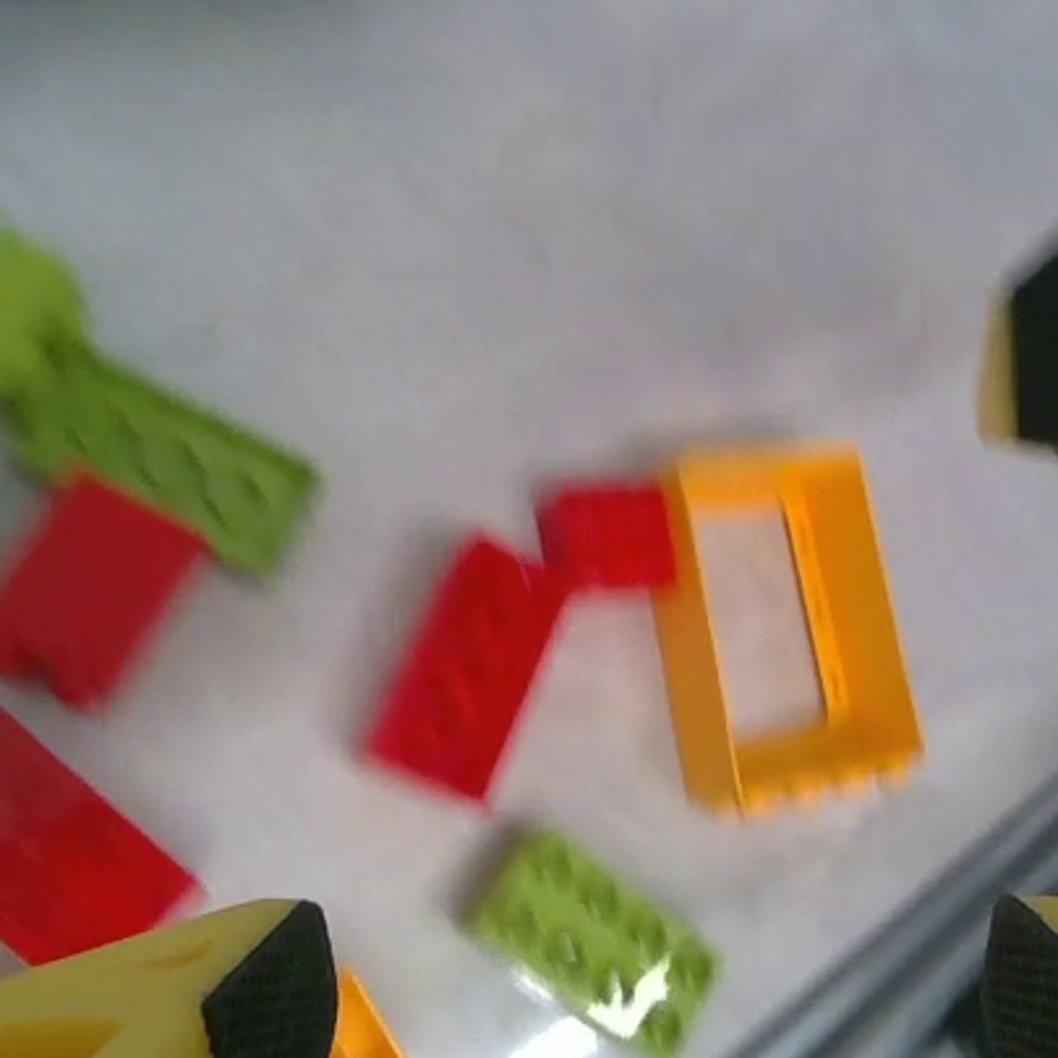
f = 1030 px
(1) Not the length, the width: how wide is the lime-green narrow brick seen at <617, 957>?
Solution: To grasp the lime-green narrow brick seen at <617, 957>, the gripper must open about 32 mm.
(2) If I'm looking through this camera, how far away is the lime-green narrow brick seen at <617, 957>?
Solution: The range from the camera to the lime-green narrow brick seen at <617, 957> is 265 mm.
